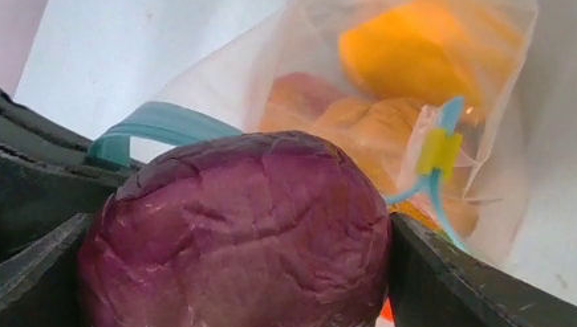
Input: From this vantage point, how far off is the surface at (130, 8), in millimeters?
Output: 511 millimeters
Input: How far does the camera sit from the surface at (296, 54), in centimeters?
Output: 37.0 centimeters
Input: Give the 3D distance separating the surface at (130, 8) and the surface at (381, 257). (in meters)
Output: 0.454 meters
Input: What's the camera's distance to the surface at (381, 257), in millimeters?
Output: 120 millimeters
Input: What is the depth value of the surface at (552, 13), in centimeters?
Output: 30.5 centimeters
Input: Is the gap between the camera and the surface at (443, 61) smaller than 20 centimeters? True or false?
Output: false
